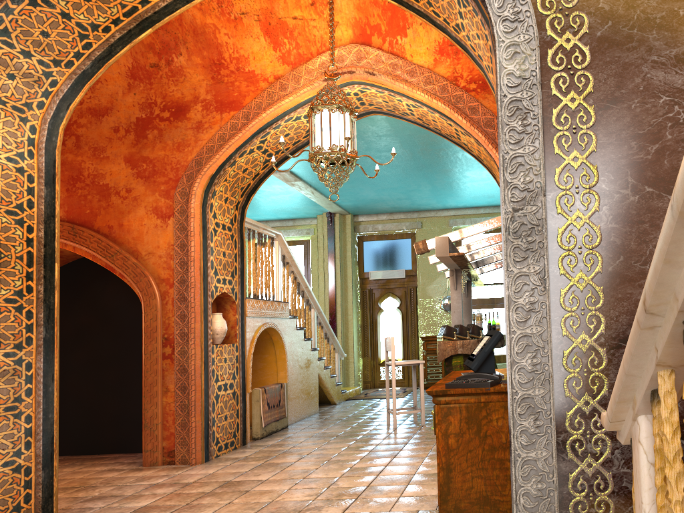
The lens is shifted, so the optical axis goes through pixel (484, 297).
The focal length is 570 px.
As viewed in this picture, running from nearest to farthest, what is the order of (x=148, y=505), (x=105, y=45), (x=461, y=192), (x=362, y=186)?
(x=105, y=45) < (x=148, y=505) < (x=362, y=186) < (x=461, y=192)

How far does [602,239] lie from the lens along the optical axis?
319 centimetres

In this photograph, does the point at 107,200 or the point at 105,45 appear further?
the point at 107,200

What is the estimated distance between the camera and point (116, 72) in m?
6.69

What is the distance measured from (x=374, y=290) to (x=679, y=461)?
44.0ft

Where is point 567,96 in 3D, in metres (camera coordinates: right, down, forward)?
(0.48, -1.14, 3.24)

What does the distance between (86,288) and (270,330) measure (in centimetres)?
242

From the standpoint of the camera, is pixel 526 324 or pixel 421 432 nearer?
pixel 526 324

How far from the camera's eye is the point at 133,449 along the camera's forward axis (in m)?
7.39

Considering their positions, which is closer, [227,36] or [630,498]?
[630,498]

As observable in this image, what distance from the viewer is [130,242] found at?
6707 millimetres

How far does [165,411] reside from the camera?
21.6 ft

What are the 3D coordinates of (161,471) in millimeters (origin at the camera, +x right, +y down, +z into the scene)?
(-3427, 1905, 6205)

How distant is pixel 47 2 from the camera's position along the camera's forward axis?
3894 mm

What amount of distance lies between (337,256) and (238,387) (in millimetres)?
6858

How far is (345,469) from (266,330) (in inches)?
146

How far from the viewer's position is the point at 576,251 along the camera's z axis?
10.5 ft

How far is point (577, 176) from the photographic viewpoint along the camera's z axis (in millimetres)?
3220

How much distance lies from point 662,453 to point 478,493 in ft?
5.42

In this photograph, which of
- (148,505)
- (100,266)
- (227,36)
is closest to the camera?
(148,505)

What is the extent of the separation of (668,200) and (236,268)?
20.0ft

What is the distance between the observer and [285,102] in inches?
260

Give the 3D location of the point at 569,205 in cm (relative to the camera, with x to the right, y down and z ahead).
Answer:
(50, -52, 321)
